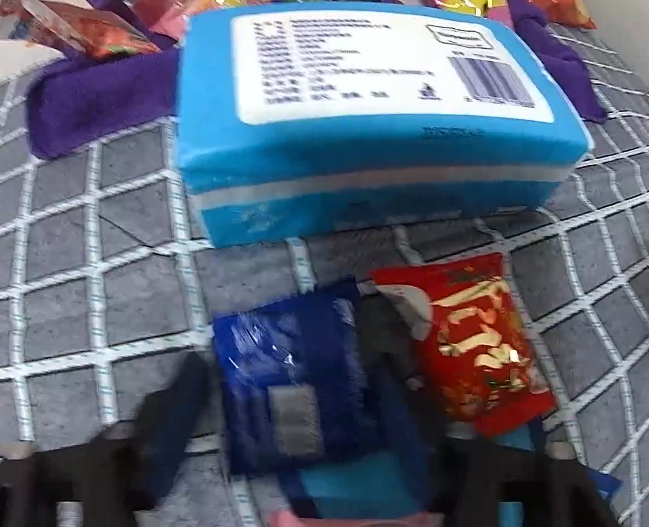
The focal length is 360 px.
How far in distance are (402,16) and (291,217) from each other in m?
0.10

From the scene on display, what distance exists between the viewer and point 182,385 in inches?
3.46

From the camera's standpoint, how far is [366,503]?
0.10m

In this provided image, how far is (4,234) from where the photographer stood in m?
0.13

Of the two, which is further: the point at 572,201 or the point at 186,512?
the point at 572,201

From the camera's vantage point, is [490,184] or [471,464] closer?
[471,464]

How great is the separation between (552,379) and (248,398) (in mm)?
119

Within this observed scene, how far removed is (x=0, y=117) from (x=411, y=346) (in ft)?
0.95

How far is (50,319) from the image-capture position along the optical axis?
11.4 centimetres

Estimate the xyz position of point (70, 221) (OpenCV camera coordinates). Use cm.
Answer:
(-11.4, -2.0, 13.3)

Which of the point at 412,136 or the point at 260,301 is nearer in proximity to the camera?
the point at 412,136

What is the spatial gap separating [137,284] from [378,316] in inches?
3.57

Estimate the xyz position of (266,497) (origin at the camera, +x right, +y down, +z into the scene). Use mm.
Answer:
(-17, 75, 97)

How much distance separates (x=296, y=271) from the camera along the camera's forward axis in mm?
133

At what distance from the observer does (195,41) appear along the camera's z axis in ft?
0.35

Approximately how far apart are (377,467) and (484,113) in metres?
0.12

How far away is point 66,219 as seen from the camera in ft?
0.44

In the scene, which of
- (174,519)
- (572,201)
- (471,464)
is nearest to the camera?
(471,464)

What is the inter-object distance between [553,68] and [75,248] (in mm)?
289

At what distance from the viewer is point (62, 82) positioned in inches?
4.90

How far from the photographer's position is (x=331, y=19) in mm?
114

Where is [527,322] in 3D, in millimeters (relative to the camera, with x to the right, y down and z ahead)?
(85, 24, 133)

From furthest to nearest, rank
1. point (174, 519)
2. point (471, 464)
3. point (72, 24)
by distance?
1. point (72, 24)
2. point (174, 519)
3. point (471, 464)
